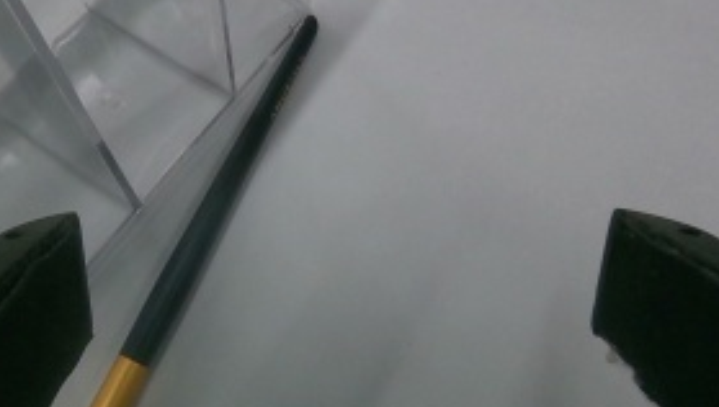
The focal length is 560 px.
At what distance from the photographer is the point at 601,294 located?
0.318 ft

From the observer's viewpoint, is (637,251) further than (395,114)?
No

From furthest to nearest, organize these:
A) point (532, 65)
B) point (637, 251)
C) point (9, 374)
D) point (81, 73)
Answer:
1. point (532, 65)
2. point (81, 73)
3. point (637, 251)
4. point (9, 374)

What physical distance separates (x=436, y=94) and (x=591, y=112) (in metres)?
0.045

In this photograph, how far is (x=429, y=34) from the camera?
0.571 ft

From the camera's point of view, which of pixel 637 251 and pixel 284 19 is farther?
pixel 284 19

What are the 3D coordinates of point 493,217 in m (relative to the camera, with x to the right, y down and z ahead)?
(0.034, 0.004, 0.153)

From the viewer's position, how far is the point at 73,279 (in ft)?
0.264

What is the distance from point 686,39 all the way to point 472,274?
10.8 cm

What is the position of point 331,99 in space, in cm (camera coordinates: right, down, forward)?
(-0.9, -3.0, 16.0)

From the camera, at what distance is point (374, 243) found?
0.145m

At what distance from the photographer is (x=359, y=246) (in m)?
0.144

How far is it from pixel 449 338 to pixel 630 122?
0.085 m

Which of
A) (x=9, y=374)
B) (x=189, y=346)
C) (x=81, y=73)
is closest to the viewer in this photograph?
(x=9, y=374)

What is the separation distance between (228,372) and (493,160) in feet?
0.295

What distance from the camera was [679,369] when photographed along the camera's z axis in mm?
83

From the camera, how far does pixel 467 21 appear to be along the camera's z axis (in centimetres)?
17.8

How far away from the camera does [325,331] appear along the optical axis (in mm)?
134

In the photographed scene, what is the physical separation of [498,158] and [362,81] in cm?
4.4

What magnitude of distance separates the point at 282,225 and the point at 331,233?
13 millimetres

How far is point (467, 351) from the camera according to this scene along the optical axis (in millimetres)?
137

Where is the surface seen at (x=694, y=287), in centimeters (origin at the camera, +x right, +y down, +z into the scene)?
(4.4, 1.1, 7.9)

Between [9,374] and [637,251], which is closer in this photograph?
[9,374]
